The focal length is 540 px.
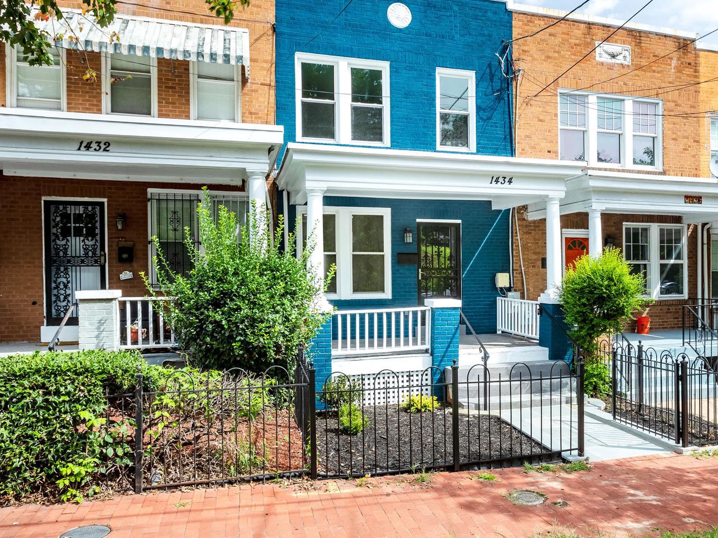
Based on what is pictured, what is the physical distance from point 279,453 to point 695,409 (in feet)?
23.4

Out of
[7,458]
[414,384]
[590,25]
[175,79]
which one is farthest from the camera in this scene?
[590,25]

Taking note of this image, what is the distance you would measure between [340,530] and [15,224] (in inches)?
355

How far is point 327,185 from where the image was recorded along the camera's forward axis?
30.5 ft

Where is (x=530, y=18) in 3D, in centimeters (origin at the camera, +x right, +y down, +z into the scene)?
(405, -589, 1226)

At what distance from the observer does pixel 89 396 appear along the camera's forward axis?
5773mm

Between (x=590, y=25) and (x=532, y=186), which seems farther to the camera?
(x=590, y=25)

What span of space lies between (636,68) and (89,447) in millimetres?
13881

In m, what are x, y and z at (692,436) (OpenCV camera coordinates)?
(4.76, 2.38, 7.45)

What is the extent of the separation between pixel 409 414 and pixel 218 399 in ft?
10.1

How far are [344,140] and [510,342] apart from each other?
544cm

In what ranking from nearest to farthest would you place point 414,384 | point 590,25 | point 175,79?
point 414,384 → point 175,79 → point 590,25

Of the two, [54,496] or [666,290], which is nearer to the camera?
[54,496]

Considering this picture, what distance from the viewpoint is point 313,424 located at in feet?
19.5

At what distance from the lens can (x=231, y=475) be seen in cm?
609

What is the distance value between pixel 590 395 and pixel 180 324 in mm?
7090

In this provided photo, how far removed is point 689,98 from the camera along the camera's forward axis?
13.2m

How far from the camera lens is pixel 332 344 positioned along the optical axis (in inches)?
372

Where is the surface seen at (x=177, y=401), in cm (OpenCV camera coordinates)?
(-198, 145, 620)

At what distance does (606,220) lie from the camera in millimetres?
13516

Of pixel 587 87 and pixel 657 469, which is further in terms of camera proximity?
pixel 587 87

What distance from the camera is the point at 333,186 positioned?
9385 millimetres

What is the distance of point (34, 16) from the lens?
973 centimetres
